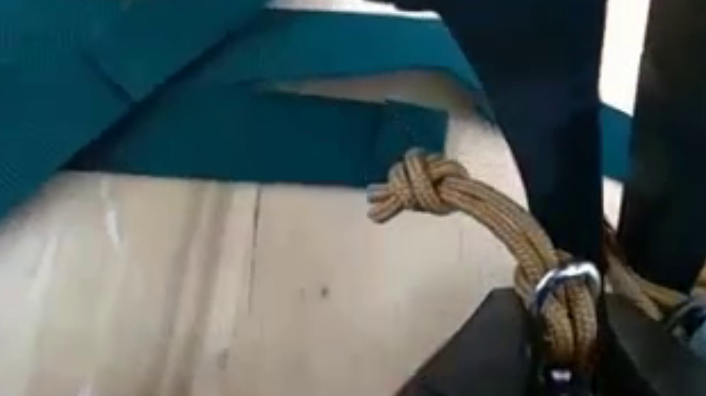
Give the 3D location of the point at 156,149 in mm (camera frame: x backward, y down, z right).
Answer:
(-210, -13, -51)

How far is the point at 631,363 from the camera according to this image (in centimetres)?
7.7

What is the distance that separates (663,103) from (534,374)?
0.055 m

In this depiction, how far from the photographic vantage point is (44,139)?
0.662 ft

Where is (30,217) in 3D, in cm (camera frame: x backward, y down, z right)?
(-20.0, 0.5, -7.8)

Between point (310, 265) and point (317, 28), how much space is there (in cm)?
7.1

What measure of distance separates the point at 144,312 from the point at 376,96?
0.289 feet

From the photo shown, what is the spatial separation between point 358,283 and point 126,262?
60mm

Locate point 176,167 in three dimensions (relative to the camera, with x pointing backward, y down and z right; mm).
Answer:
(-210, -8, -46)

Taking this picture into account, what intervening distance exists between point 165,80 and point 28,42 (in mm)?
34

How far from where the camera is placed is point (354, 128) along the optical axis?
22.1 cm

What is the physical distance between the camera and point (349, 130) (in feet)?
0.725

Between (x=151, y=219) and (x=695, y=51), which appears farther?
(x=151, y=219)

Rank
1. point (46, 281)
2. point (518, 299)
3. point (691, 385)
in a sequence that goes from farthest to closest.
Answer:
point (46, 281) > point (518, 299) > point (691, 385)

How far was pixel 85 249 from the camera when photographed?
201 millimetres

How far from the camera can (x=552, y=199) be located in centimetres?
10.8

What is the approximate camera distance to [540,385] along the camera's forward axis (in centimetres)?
9.1

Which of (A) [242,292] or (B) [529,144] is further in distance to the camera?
(A) [242,292]

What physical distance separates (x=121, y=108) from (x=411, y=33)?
0.281 feet

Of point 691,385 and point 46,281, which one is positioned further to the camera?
point 46,281

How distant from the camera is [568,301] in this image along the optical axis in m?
0.097

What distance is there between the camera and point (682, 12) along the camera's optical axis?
0.356 feet

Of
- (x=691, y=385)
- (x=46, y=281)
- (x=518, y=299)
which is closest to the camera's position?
(x=691, y=385)
